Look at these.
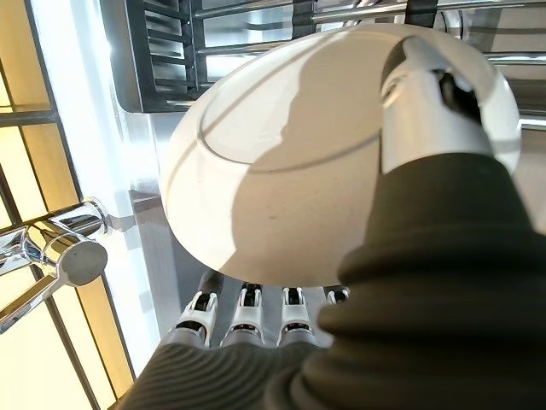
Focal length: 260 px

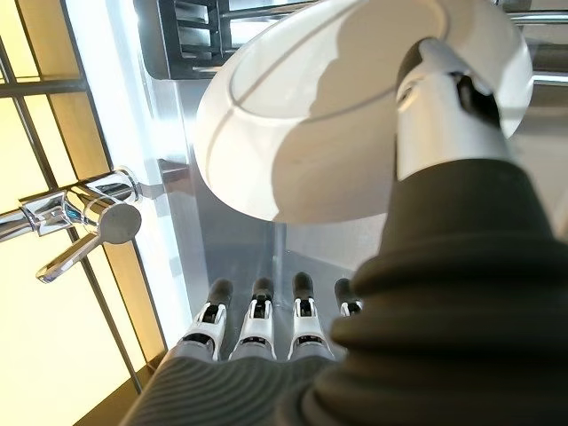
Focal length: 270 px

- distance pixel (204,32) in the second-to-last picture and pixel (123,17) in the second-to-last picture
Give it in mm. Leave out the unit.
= 67
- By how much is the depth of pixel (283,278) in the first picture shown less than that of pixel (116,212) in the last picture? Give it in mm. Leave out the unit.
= 162
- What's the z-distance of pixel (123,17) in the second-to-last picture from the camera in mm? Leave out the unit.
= 211
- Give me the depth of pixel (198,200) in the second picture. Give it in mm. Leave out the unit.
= 320
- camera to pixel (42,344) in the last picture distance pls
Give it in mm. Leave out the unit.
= 372
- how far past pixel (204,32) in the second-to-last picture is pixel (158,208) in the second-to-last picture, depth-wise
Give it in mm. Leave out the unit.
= 40
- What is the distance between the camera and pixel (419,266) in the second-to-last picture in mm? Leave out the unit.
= 47
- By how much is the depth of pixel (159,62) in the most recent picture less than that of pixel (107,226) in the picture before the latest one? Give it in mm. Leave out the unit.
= 44
